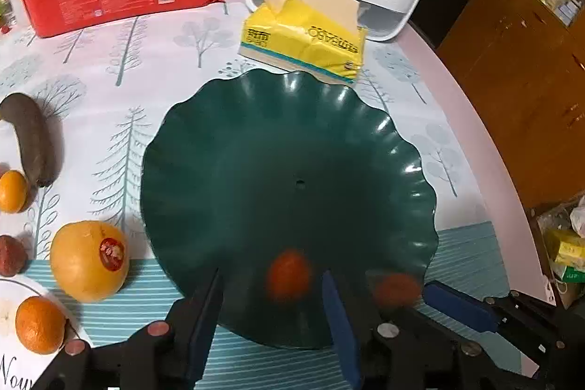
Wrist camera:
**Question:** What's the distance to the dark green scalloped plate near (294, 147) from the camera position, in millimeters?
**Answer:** About 243 mm.

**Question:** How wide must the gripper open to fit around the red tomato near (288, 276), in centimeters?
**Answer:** About 3.3 cm.

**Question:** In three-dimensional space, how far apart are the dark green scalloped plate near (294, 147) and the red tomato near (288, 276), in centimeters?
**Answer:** About 11.0 cm.

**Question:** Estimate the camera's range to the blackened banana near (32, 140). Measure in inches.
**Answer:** About 7.0 in.

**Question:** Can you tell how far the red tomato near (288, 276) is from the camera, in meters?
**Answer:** About 0.195 m.

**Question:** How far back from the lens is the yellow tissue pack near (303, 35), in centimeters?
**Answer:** About 25.8 cm.

